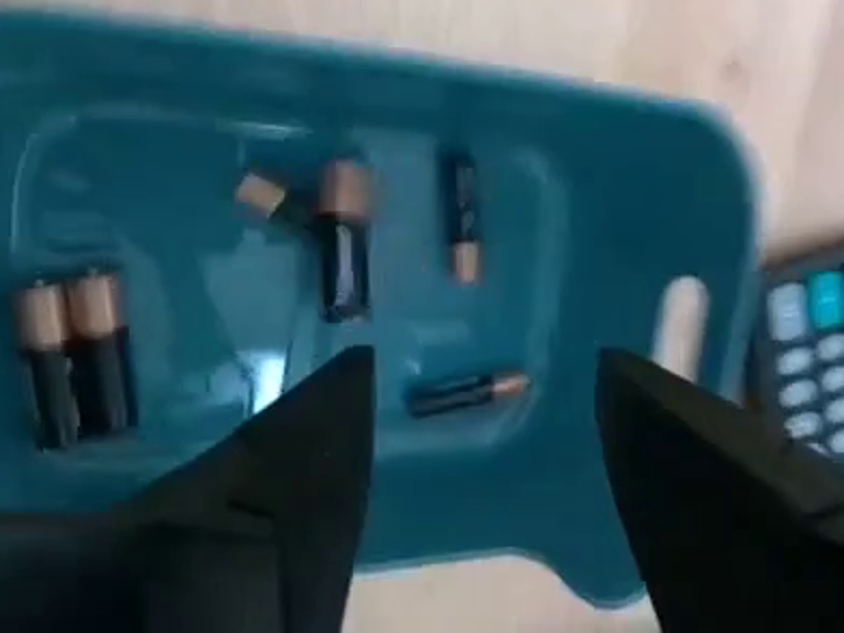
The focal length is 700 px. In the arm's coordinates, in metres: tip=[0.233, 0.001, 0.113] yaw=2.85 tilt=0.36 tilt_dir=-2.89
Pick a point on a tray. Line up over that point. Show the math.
Tray: at (46, 138)
Where the gripper would land: (345, 246)
Gap right in the image: about -0.083 m
Gap up in the image: about 0.033 m
Image right, in the arm's axes = (cos(yaw), sin(yaw)) = (cos(2.85), sin(2.85)) = (-0.958, 0.287)
Image up, in the arm's axes = (-sin(yaw), cos(yaw)) = (-0.287, -0.958)
Move = gap right * image right + gap up * image up = -0.083 * (-0.958, 0.287) + 0.033 * (-0.287, -0.958) = (0.070, -0.055) m
Goal = tip + move = (0.233, 0.001) + (0.070, -0.055) = (0.303, -0.054) m
Distance to move = sqrt(0.070^2 + (-0.055)^2) = 0.089 m
Lined up before moving (within 0.02 m)? 0.089 >= 0.02, so no
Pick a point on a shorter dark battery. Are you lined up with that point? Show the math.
Shorter dark battery: at (457, 395)
Where the gripper would land: (345, 246)
Gap right in the image: about 0.040 m
Gap up in the image: about -0.056 m
Image right, in the arm's axes = (cos(yaw), sin(yaw)) = (cos(2.85), sin(2.85)) = (-0.958, 0.287)
Image up, in the arm's axes = (-sin(yaw), cos(yaw)) = (-0.287, -0.958)
Move = gap right * image right + gap up * image up = 0.040 * (-0.958, 0.287) + (-0.056) * (-0.287, -0.958) = (-0.022, 0.065) m
Goal = tip + move = (0.233, 0.001) + (-0.022, 0.065) = (0.211, 0.066) m
Distance to move = sqrt((-0.022)^2 + 0.065^2) = 0.069 m
Lined up (within 0.02 m)? 0.069 >= 0.02, so no
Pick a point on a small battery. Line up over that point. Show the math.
Small battery: at (100, 349)
Where the gripper would land: (345, 246)
Gap right in the image: about -0.072 m
Gap up in the image: about -0.026 m
Image right, in the arm's axes = (cos(yaw), sin(yaw)) = (cos(2.85), sin(2.85)) = (-0.958, 0.287)
Image up, in the arm's axes = (-sin(yaw), cos(yaw)) = (-0.287, -0.958)
Move = gap right * image right + gap up * image up = -0.072 * (-0.958, 0.287) + (-0.026) * (-0.287, -0.958) = (0.076, 0.004) m
Goal = tip + move = (0.233, 0.001) + (0.076, 0.004) = (0.309, 0.005) m
Distance to move = sqrt(0.076^2 + 0.004^2) = 0.076 m
Lined up before moving (within 0.02 m)? 0.076 >= 0.02, so no
